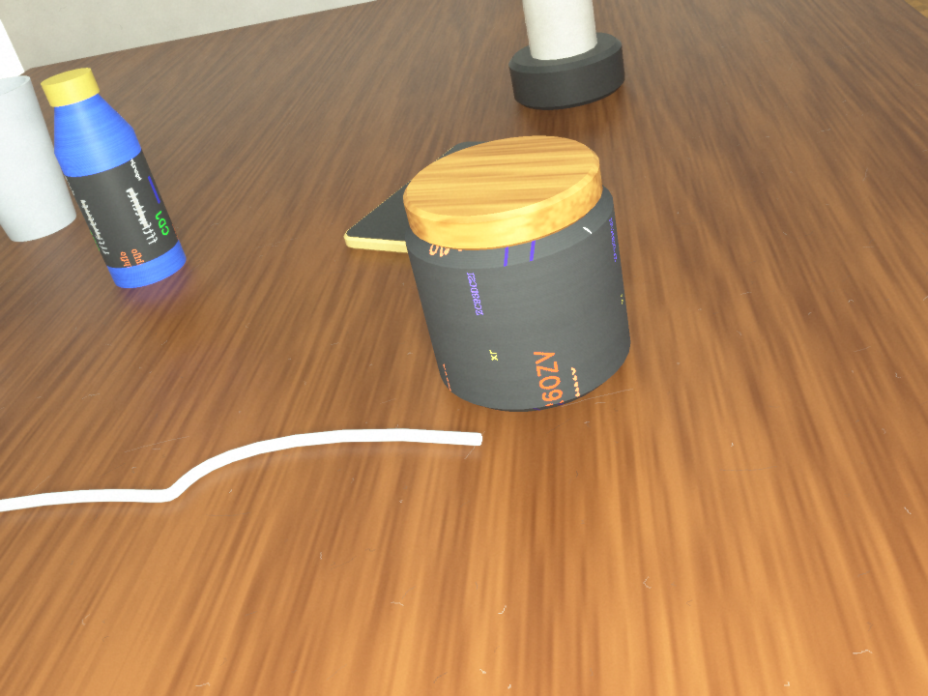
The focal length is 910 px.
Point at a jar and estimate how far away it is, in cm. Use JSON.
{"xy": [519, 272], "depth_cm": 35.1}
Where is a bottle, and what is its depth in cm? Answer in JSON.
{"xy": [111, 183], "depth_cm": 55.5}
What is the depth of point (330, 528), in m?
0.358
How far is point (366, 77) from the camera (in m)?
0.910
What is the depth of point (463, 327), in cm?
37.3
